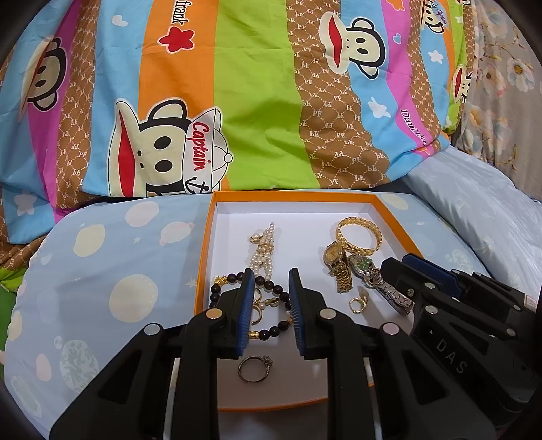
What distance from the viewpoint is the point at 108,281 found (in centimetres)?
15.1

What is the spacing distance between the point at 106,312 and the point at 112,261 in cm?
6.0

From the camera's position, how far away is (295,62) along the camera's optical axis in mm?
312

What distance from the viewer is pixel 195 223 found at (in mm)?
225

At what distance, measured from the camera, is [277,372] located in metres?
0.12

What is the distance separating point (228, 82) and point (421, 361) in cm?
39.3

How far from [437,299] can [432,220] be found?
0.28 metres

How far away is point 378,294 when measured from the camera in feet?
0.56

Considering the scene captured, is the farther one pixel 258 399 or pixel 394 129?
pixel 394 129

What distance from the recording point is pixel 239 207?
0.24 meters

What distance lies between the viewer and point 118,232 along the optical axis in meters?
0.20

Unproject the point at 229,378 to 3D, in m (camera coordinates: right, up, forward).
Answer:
(-0.028, -0.108, 0.111)

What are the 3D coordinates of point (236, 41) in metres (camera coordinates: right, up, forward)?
(-0.064, 0.335, 0.282)

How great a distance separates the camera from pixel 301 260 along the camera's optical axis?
0.20 metres

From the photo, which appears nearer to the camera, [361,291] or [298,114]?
[361,291]

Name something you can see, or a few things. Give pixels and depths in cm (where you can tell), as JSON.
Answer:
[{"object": "pearl bracelet", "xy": [264, 246]}, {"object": "dark bead bracelet", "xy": [271, 288]}, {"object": "orange box", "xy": [393, 220], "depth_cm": 21.9}, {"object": "silver ring", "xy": [254, 369]}]

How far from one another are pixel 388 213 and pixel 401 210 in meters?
0.09

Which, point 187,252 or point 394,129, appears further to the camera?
point 394,129
